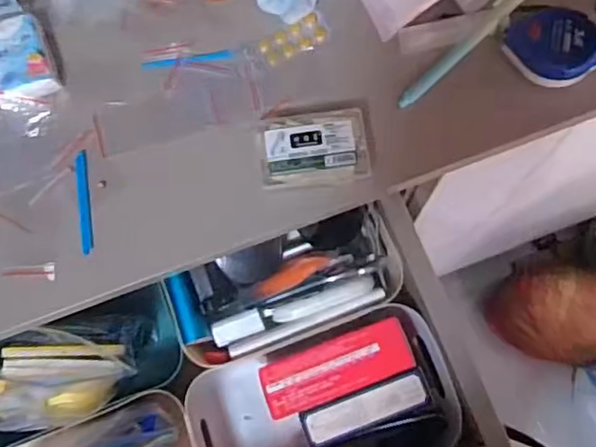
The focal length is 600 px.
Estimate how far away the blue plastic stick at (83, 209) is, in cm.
44.6
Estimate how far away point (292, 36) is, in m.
0.473
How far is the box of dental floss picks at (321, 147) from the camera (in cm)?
43.9
